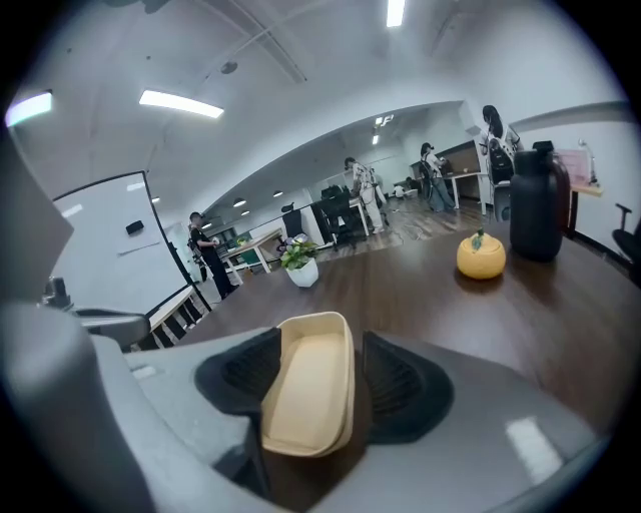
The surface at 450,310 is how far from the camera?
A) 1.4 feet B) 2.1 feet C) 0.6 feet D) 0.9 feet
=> C
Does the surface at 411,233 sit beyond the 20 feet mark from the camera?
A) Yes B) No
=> B
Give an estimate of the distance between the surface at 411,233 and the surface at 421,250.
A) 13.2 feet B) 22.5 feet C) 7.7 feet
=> C
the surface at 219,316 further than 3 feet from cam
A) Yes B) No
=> B
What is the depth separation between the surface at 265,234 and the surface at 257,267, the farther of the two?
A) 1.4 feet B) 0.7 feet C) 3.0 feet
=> C
